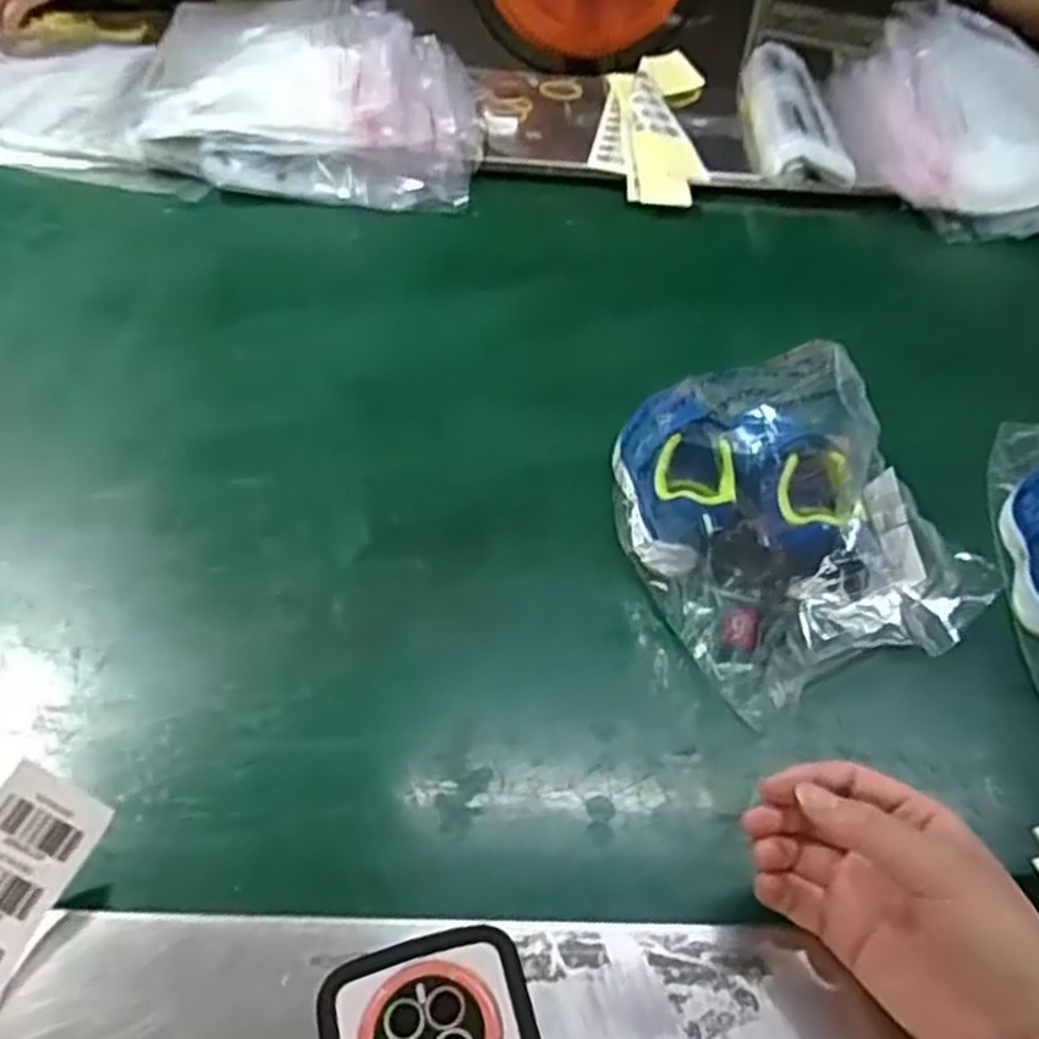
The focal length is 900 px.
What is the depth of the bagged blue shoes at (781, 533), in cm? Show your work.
Edges: (737, 367), (937, 656)
Physical size ~ 21.9 cm
Apparent size = sqrt((937 - 737)**2 + (656 - 367)**2) = 351 px
Depth = focal length * physical size / apparent size = 900 * 21.9 / 351 = 56.2 cm
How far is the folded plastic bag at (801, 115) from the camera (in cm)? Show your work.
Edges: (770, 41), (838, 187)
Physical size ~ 19.0 cm
Apparent size = sqrt((838 - 770)**2 + (187 - 41)**2) = 161 px
Depth = focal length * physical size / apparent size = 900 * 19.0 / 161 = 106.2 cm
